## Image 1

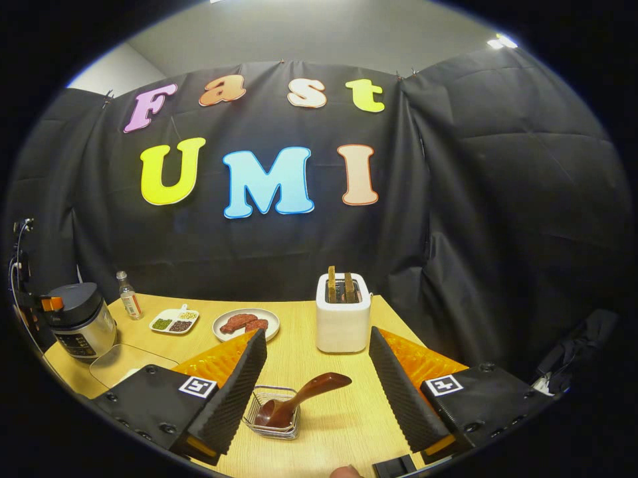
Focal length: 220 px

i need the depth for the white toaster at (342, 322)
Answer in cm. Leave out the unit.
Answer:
43.2
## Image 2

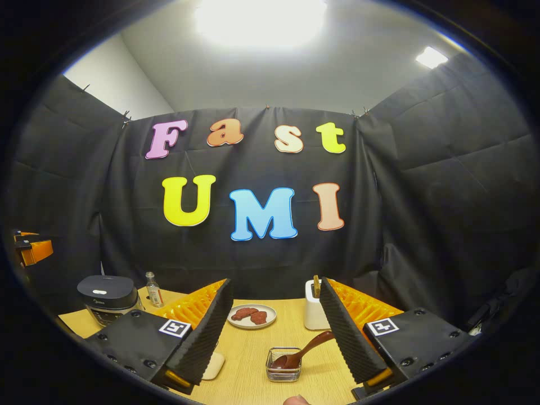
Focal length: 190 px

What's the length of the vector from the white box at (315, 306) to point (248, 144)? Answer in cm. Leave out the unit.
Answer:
109.4
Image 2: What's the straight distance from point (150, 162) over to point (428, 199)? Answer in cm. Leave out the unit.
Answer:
169.6
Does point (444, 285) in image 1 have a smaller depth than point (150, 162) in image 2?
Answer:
Yes.
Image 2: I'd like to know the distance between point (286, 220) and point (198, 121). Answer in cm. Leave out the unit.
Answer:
103.0
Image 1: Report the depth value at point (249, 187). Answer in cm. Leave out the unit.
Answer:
84.2
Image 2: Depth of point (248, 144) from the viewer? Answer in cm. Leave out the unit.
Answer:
114.7
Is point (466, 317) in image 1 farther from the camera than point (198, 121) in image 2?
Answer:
No.
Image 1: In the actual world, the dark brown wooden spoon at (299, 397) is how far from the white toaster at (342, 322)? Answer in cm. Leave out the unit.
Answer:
25.1
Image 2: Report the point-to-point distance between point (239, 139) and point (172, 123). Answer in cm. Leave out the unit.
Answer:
57.5
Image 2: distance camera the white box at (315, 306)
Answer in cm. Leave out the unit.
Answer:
48.3
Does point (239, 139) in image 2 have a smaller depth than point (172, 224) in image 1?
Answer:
No.
